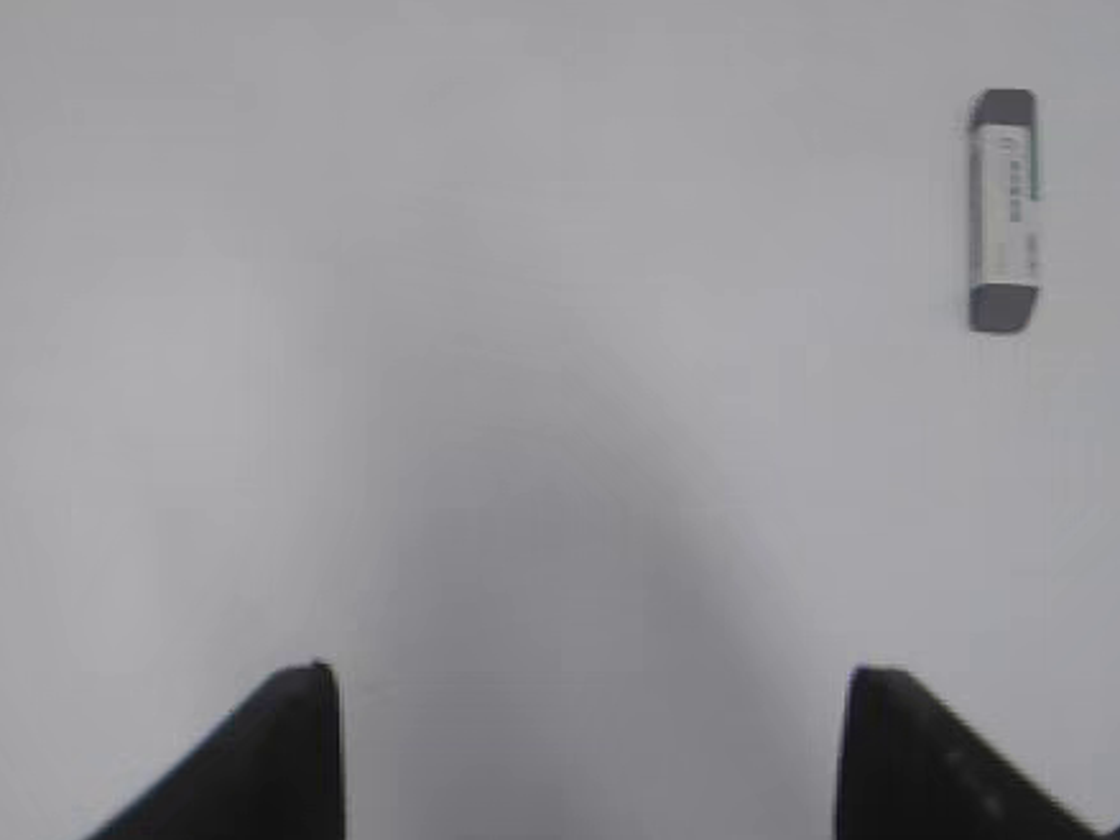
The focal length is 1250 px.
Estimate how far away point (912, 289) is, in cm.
33.7
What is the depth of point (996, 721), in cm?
32.3
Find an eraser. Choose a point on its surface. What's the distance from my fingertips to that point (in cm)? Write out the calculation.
Where the fingertips would meet: at (590, 793), depth ≈ 12.0 cm
Eraser: at (1006, 197), depth ≈ 33.3 cm
Forward = object depth - fingertip depth = 33.3 - 12.0 = 21.3 cm
Right of the fingertips ≈ 11.5 cm
Down from the fingertips ≈ -9.5 cm
Total distance = √(forward² + right² + down²) = √(21.3² + 11.5² + (-9.5)²) = 26.0 cm
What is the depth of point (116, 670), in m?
0.296
